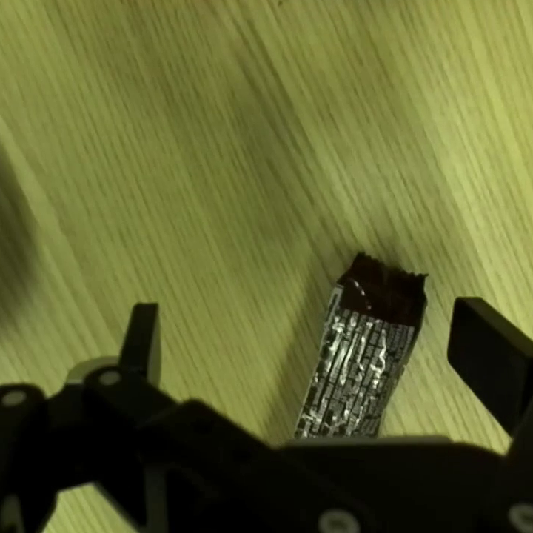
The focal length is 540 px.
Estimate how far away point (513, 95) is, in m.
0.185
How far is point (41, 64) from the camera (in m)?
0.194
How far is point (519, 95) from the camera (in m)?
0.185
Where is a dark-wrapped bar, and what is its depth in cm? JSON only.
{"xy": [364, 363], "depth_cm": 18.4}
